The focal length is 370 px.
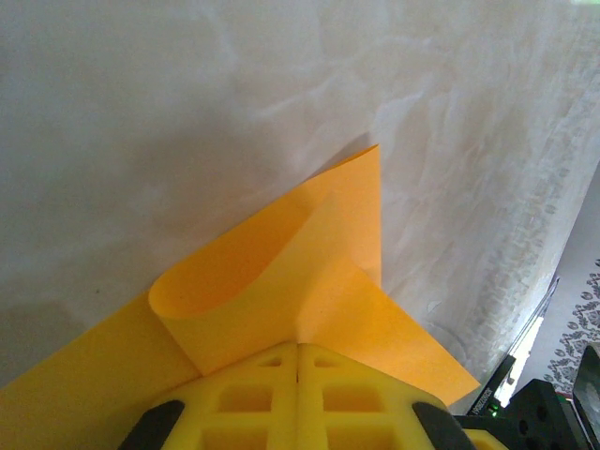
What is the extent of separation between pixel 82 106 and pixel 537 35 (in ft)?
0.558

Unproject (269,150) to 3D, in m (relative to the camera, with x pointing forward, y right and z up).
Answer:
(0.066, -0.004, 0.014)

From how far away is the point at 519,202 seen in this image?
0.220m

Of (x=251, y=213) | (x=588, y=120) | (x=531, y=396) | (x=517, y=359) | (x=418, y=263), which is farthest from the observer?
(x=517, y=359)

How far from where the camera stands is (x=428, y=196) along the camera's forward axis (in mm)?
122

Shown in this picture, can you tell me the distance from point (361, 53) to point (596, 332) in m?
0.699

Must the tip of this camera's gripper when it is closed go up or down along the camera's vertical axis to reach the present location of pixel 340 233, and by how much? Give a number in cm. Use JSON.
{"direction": "up", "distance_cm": 3.3}

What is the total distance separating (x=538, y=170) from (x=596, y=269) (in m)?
0.443

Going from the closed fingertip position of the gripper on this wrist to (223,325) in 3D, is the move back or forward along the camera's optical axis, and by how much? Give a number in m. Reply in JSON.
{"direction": "back", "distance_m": 0.025}

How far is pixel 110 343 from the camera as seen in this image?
0.055 meters

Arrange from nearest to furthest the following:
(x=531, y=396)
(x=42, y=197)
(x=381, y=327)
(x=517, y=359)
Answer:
(x=42, y=197)
(x=381, y=327)
(x=531, y=396)
(x=517, y=359)

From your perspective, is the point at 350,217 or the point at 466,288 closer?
the point at 350,217

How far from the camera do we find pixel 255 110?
0.061 metres

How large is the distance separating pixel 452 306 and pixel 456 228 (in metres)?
0.057

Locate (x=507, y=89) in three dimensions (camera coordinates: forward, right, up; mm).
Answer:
(141, 83, 54)

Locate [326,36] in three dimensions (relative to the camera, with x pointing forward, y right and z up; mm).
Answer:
(66, 6, 35)

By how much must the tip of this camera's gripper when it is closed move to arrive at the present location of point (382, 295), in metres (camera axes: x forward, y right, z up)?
(0.012, 0.025, 0.015)

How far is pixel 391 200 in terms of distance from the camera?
0.105 meters

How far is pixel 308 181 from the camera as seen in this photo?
0.076 metres

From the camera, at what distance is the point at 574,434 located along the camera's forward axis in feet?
0.530

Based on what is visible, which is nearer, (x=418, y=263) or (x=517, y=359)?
(x=418, y=263)

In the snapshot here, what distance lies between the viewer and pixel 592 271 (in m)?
0.544

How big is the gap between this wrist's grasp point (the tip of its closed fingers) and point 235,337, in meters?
0.028

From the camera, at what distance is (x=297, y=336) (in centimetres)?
8.7

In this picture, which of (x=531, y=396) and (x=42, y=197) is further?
(x=531, y=396)

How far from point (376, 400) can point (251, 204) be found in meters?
0.043

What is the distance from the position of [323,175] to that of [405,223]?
0.158 feet
